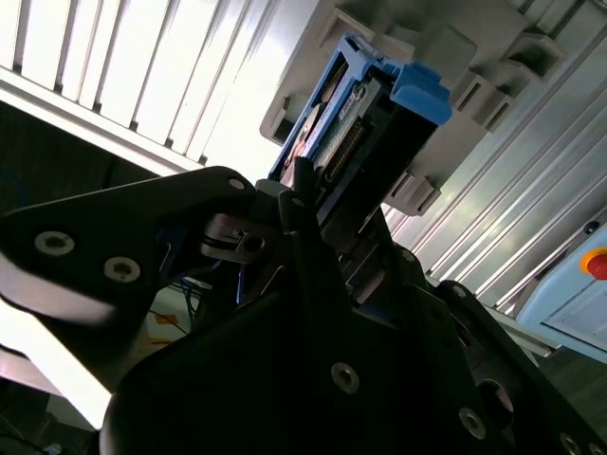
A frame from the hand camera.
- Report the depth value at pixel (280,23). Use centimeters.
- 34.4 cm
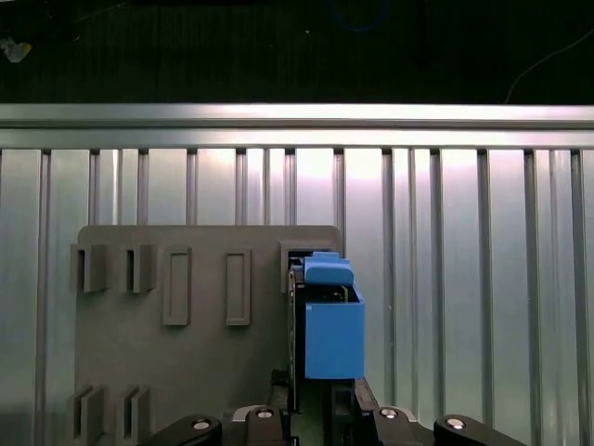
- Report the depth value at pixel (425,47). Use centimeters.
- 112.2 cm
